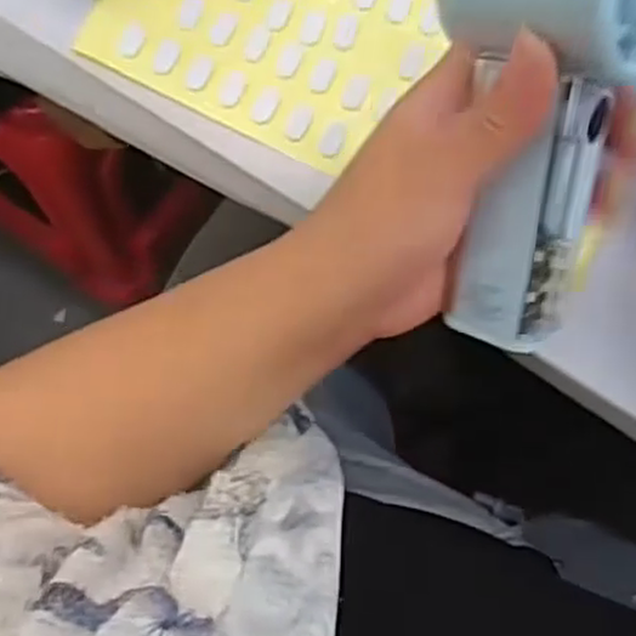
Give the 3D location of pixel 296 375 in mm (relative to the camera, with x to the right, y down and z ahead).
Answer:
(-9, 22, 317)

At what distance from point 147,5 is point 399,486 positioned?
296mm

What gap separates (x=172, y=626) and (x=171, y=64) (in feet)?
0.86

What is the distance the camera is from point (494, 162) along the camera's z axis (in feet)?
0.85

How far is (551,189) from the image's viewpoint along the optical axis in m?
0.28

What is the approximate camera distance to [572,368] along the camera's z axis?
16.50 inches

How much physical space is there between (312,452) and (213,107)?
0.17 meters

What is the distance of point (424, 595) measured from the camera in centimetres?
44.0

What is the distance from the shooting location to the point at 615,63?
244 millimetres

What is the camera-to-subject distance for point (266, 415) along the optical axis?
13.13 inches

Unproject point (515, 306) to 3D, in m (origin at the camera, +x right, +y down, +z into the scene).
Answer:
(0.069, -0.004, 0.296)

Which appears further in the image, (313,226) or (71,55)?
(71,55)

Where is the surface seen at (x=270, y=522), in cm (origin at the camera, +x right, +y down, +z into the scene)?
(-1.7, 7.1, 28.4)

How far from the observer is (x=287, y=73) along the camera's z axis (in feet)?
1.28

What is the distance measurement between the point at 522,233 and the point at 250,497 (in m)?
0.13

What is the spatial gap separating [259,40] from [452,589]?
29.5 centimetres

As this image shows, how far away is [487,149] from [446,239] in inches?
1.40

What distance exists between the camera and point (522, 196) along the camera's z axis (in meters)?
0.28

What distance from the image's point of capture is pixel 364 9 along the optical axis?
15.58 inches
